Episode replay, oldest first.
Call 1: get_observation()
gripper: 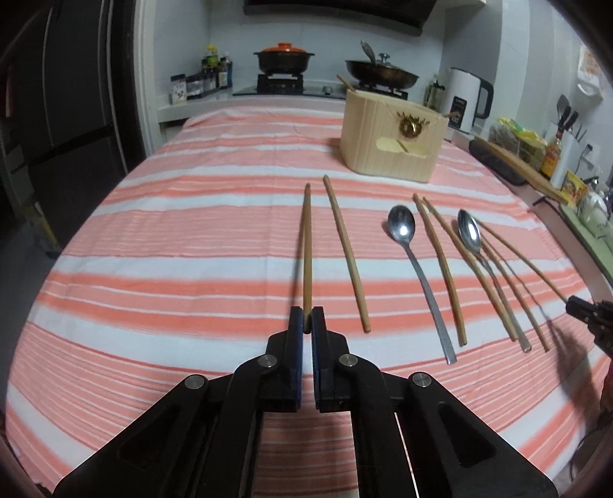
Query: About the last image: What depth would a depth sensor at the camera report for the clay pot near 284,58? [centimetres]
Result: 62.0 centimeters
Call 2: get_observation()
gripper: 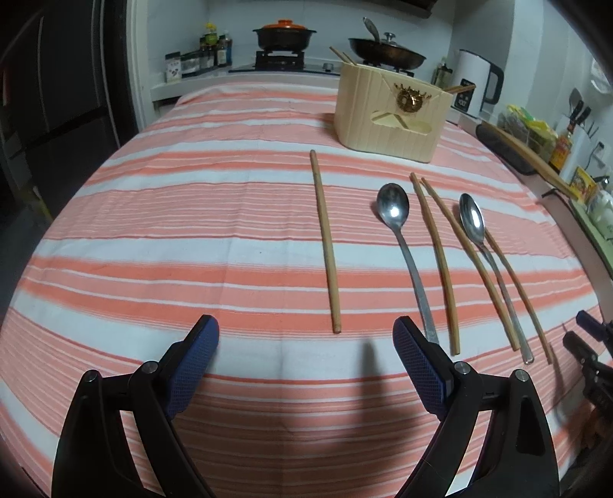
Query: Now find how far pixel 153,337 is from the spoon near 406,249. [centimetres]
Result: 19.3 centimeters
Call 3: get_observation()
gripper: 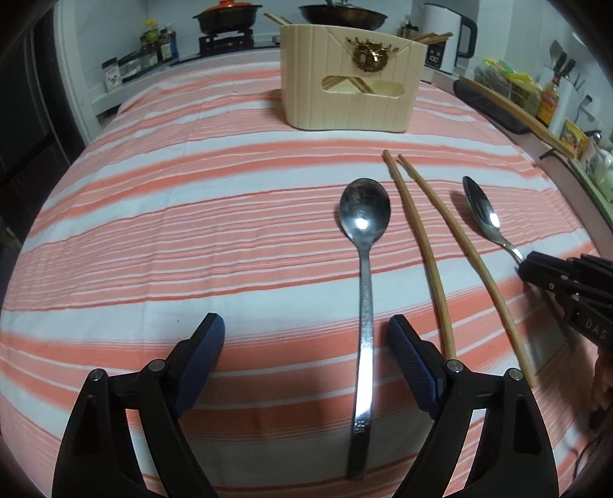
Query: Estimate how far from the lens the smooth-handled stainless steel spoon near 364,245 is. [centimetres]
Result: 13.6 centimeters
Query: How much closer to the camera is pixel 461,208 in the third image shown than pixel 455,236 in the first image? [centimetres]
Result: 7.2 centimeters
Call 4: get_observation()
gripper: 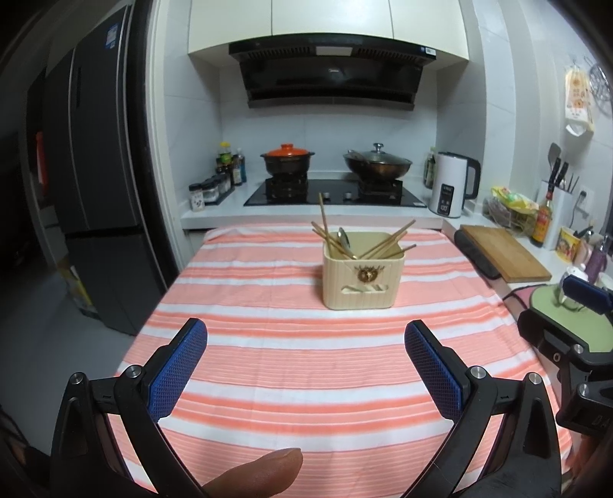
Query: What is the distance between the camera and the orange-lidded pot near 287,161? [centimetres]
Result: 89.0 centimeters
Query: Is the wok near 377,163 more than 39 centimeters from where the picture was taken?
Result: yes
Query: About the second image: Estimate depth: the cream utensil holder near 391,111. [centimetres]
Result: 24.7 centimeters
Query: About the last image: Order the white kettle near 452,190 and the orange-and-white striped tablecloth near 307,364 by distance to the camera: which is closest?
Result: the orange-and-white striped tablecloth
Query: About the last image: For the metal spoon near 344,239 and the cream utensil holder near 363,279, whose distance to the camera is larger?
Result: the metal spoon
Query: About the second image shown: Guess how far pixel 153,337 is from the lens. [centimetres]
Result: 11.5 centimeters
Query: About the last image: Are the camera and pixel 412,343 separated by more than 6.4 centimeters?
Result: yes
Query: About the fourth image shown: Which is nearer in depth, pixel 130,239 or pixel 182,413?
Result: pixel 182,413
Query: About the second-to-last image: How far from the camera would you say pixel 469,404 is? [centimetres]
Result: 4.8 centimeters
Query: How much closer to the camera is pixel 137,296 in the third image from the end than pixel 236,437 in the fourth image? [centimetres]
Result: 10.4 centimeters
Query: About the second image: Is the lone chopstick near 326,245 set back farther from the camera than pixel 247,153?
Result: no
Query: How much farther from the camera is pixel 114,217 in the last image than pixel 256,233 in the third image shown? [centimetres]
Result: 58.7 centimeters
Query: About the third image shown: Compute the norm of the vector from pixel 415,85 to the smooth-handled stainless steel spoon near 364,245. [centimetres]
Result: 20.1 centimeters
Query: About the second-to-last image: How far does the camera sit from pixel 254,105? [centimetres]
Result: 26.9 centimeters
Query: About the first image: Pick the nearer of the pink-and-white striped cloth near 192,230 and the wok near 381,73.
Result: the pink-and-white striped cloth
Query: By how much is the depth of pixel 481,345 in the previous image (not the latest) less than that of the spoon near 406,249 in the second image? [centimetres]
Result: 7.9 centimeters
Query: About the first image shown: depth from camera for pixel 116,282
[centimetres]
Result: 16.0 centimeters
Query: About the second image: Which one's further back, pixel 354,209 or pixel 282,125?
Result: pixel 282,125
